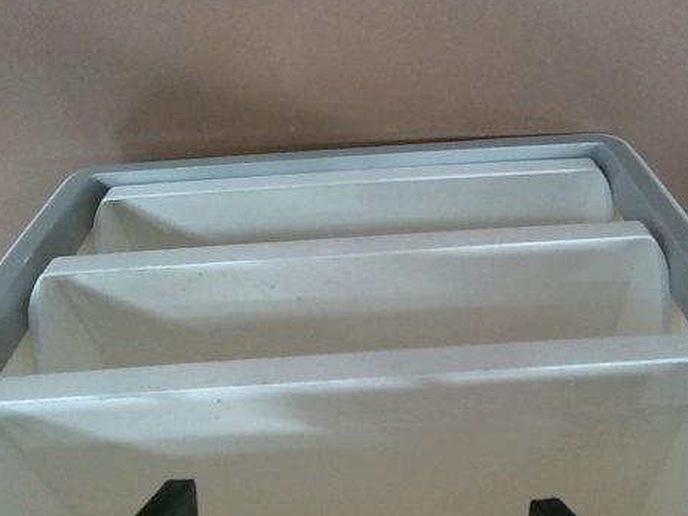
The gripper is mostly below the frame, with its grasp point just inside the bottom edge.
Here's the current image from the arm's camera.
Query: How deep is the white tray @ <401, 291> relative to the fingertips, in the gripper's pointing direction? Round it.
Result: Looks like 9 cm.
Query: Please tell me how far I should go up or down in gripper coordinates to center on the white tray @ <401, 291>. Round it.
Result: It's 6 cm up in the gripper's frame.
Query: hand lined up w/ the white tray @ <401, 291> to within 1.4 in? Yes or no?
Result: No.
